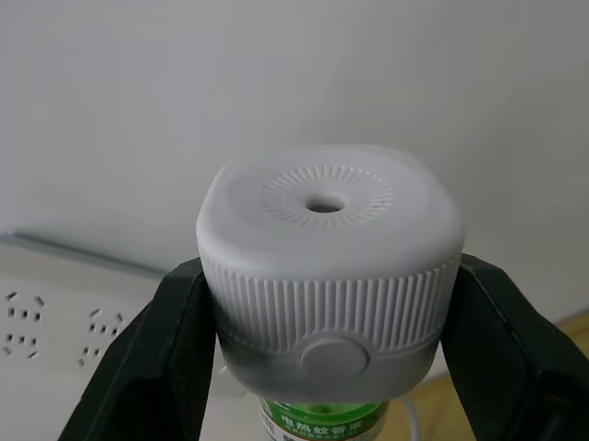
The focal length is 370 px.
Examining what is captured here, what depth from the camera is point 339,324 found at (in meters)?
0.067

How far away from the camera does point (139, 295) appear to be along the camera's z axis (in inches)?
8.26

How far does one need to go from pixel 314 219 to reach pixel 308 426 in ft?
0.179

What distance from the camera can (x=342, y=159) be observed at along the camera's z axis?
3.89 inches

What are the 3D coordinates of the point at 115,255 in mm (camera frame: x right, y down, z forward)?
(-106, 21, 217)

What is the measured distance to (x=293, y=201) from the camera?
0.275 feet

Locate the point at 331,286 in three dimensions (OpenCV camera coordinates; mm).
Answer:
(6, 11, 63)

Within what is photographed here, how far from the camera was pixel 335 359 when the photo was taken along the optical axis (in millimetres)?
71

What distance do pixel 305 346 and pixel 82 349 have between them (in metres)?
0.213

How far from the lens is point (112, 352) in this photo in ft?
0.204

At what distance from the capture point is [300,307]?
0.214 feet

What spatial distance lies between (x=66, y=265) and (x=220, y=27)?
5.91 inches

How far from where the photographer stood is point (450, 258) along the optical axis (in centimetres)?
6.9

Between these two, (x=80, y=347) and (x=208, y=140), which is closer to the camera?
(x=208, y=140)

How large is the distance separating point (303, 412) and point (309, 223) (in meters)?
0.048

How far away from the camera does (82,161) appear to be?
0.176 meters

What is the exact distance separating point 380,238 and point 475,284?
0.079ft

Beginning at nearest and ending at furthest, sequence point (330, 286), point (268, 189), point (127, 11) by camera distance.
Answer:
1. point (330, 286)
2. point (268, 189)
3. point (127, 11)

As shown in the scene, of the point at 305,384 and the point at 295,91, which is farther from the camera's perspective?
the point at 295,91

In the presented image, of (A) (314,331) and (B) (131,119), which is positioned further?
(B) (131,119)

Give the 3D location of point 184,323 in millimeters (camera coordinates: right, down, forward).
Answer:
(-20, 19, 67)

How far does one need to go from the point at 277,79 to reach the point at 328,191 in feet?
0.317

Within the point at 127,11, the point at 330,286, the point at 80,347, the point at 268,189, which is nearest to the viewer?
the point at 330,286
